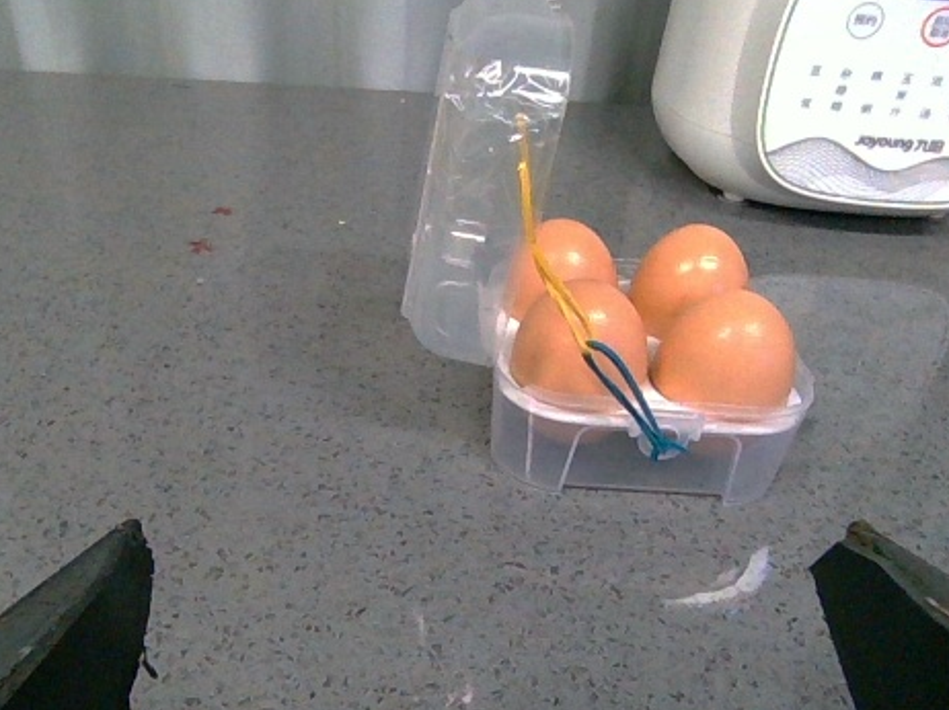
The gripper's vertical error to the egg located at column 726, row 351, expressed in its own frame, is 4 centimetres down.
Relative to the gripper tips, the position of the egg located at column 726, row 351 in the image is higher.
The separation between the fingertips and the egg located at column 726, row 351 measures 17 centimetres.
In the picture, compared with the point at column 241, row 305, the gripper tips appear lower.
